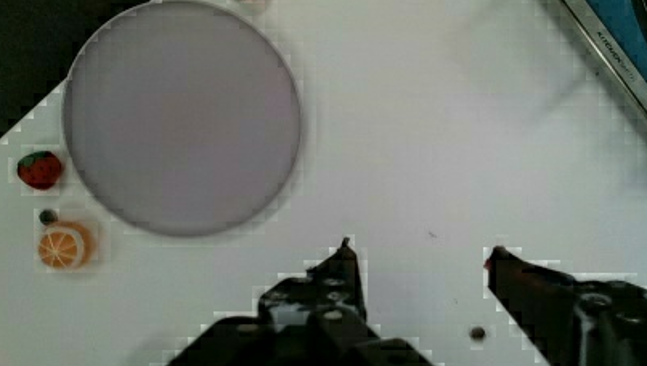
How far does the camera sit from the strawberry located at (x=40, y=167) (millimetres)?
512
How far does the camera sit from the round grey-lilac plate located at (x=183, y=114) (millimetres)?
503
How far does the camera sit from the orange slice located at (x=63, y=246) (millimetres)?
517
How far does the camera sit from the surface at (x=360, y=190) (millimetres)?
524
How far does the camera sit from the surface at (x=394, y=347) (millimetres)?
86
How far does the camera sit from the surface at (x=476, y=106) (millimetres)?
520
